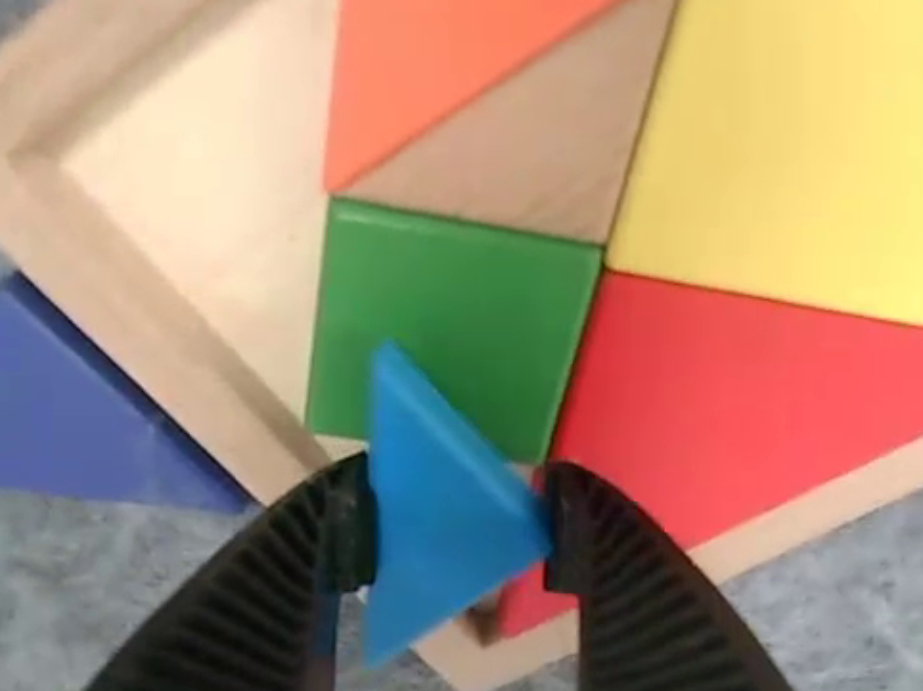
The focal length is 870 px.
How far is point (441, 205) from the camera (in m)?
0.11
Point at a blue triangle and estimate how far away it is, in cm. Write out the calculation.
Pixel: (433, 542)
Endpoints: (377, 503), (541, 507)
Span in pixels = √((541 - 377)² + (507 - 503)²) = 164 px
Real span ≈ 2.1 cm
Distance from the camera = focal length × real span / span in pixels = 870 × 2.1 / 164 = 11.1 cm
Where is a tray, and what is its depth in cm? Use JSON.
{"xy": [100, 282], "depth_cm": 12.1}
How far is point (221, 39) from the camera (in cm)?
10.6
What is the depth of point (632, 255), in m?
0.12
